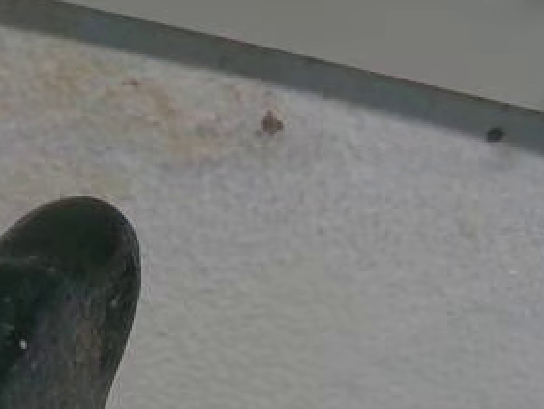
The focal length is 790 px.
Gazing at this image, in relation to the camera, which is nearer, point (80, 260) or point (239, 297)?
point (80, 260)

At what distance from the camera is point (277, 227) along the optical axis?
196 mm

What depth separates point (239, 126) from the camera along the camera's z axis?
181 millimetres

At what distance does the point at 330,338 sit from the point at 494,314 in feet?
0.152

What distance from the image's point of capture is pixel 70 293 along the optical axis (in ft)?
0.257

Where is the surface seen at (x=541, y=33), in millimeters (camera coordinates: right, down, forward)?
(60, -38, 168)

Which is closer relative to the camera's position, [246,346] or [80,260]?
[80,260]

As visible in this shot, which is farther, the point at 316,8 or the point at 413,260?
the point at 413,260

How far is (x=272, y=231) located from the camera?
7.76 inches

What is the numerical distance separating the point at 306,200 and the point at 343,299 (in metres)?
0.033

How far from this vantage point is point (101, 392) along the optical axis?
9.2 centimetres

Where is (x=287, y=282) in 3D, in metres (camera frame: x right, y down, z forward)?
(0.005, 0.020, 0.206)

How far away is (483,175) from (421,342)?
5.5cm

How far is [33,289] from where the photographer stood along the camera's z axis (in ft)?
0.246

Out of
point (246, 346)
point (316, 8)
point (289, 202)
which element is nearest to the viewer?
point (316, 8)

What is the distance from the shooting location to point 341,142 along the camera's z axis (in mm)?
184

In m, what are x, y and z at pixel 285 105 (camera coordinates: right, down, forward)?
(0.003, -0.022, 0.178)

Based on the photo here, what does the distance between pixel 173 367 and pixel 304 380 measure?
0.122ft

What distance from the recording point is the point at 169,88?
0.175 m

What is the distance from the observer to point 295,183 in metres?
0.190

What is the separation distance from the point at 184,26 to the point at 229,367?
0.326ft

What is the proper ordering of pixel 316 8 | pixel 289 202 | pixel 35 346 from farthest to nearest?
pixel 289 202 > pixel 316 8 > pixel 35 346

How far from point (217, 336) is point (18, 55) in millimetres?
90
